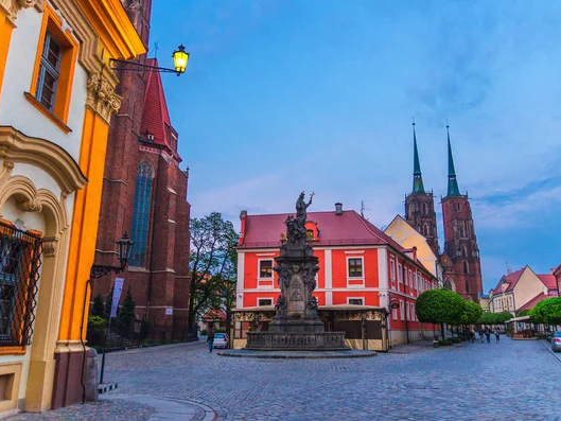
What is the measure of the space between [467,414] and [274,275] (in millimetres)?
28803

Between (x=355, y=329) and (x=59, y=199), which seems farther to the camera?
(x=355, y=329)

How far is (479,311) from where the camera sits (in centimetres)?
5179

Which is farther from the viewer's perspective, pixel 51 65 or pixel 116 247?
pixel 116 247

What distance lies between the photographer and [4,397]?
7.92 metres

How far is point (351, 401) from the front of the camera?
10017 millimetres

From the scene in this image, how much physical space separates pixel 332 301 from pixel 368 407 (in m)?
26.9

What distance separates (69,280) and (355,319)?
928 inches

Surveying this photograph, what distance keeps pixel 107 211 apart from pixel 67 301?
94.5 ft

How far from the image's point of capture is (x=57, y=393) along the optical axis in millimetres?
8747

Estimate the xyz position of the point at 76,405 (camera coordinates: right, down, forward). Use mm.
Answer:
(-3812, 3658, 9101)

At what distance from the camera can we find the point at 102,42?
35.4 feet

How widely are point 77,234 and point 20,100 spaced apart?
2.94 meters

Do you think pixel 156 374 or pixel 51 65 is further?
pixel 156 374

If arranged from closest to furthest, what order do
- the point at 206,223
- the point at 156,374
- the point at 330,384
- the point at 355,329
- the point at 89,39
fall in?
the point at 89,39 < the point at 330,384 < the point at 156,374 < the point at 355,329 < the point at 206,223

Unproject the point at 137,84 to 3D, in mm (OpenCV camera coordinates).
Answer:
(-12618, -11131, 42713)

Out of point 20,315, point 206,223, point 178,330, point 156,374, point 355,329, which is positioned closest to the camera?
point 20,315

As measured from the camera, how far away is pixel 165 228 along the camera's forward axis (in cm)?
4198

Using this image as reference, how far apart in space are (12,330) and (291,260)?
1826cm

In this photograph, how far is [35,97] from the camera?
854 cm

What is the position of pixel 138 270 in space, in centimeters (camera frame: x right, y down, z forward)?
(-1177, 502, 4012)

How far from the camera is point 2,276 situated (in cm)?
794

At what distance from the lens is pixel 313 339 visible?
23619 mm
